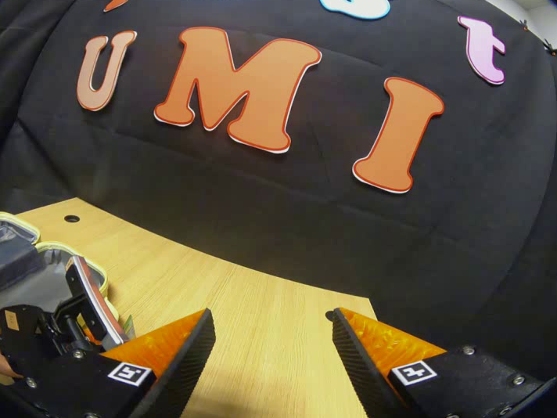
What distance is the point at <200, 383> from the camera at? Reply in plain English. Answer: The estimated depth of the point at <200, 383> from the camera is 31.4 cm.
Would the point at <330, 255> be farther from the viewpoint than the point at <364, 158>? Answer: yes
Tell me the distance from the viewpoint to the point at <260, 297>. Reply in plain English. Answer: From the lens, the point at <260, 297> is about 61.8 cm away.
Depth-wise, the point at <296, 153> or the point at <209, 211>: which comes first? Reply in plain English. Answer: Looking at the point at <296, 153> and the point at <209, 211>, the camera sits closer to the point at <296, 153>.
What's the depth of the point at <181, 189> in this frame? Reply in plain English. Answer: The point at <181, 189> has a depth from the camera of 64.2 cm.
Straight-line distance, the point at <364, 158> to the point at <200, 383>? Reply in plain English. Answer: The actual distance between the point at <364, 158> and the point at <200, 383> is close to 62.1 cm.
